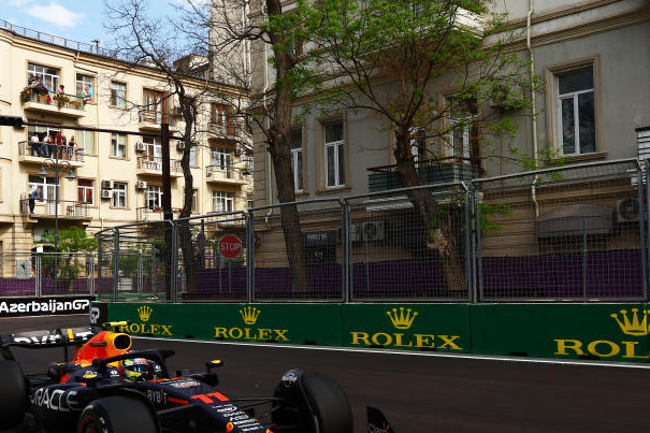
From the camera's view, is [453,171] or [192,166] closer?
[453,171]

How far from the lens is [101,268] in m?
18.1

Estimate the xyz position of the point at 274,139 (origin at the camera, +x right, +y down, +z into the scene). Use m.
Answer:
(-1.28, -1.98, 19.89)

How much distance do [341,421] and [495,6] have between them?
60.0ft

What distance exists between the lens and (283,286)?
538 inches

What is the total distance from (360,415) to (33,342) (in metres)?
2.89

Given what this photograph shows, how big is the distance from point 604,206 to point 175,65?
22419 mm

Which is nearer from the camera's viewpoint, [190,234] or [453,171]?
[190,234]

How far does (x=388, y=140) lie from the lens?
23207mm

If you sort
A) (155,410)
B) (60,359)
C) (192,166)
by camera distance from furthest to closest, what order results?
(192,166) > (60,359) > (155,410)

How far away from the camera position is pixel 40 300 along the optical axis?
27.1 m

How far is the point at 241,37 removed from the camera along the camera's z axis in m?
21.4

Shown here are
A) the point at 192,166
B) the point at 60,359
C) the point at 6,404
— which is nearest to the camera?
the point at 6,404

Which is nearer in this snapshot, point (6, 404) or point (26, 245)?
point (6, 404)

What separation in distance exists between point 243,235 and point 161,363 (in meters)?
8.70

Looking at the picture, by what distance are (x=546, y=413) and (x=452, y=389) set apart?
152 centimetres

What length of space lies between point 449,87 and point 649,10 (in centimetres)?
581

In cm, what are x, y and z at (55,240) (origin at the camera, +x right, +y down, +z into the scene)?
(-1597, 141, 4653)

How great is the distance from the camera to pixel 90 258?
28921 millimetres

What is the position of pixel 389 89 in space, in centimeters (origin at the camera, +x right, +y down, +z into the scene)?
(191, -374, 2283)

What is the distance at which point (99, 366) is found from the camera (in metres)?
5.43

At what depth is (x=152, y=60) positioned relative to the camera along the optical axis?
28648 millimetres

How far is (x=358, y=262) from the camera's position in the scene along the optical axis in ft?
39.9
